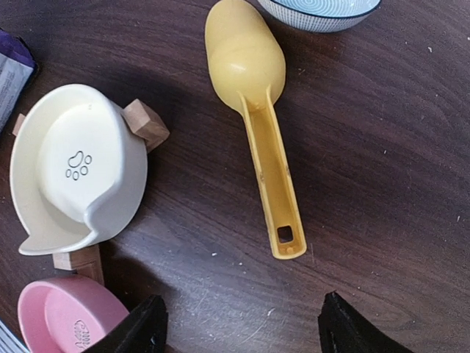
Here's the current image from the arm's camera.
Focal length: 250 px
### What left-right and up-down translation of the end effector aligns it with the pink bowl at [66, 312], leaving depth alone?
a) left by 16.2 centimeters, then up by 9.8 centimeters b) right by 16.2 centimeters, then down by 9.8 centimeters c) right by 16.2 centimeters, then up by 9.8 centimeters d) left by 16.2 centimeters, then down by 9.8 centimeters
d

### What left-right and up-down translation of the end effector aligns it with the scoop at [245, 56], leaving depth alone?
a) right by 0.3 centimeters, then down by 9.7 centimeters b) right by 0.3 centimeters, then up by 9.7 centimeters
b

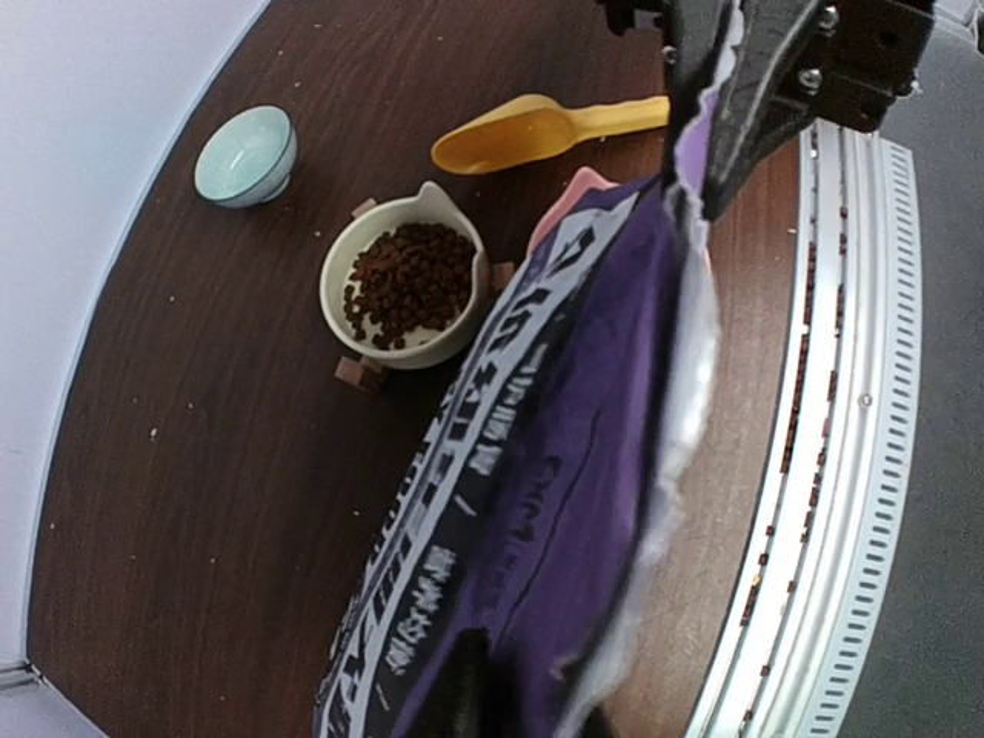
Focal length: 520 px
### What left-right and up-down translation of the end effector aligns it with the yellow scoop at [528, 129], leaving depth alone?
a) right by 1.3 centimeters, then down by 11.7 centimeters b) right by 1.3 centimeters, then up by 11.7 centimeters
b

